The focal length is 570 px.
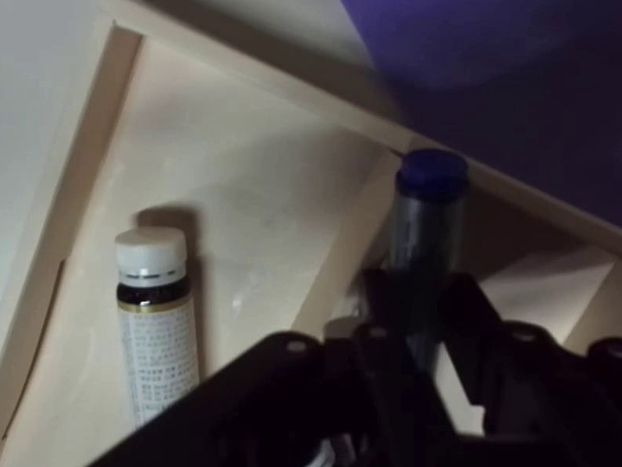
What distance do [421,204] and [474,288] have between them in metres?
0.03

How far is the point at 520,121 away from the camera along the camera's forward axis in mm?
181

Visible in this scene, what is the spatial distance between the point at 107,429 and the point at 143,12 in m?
0.15

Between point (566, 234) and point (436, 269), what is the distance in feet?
0.21

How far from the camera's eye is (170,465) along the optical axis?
3.39 inches

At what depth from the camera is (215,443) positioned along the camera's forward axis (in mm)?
91

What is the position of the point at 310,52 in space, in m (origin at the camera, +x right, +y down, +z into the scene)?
(0.000, -0.055, 0.177)

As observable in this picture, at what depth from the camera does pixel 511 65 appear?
17.6 centimetres

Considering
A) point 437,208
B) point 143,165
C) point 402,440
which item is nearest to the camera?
point 402,440

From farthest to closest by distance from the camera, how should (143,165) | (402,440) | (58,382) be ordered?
(58,382) > (143,165) > (402,440)

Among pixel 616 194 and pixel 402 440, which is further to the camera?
pixel 616 194

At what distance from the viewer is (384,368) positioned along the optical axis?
108mm

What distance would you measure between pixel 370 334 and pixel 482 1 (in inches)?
4.29

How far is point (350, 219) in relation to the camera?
0.618ft

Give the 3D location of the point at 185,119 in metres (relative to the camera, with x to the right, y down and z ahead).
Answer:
(-0.039, -0.036, 0.181)

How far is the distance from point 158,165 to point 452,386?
12.6cm

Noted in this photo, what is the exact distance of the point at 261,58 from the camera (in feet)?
0.58

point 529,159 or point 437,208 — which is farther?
point 529,159

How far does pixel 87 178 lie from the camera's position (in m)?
0.18

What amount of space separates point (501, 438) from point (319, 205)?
0.347 ft

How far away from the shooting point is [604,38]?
17.4 cm

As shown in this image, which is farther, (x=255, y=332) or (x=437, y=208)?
(x=255, y=332)

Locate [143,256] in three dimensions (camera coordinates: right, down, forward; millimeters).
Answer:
(-50, 7, 172)
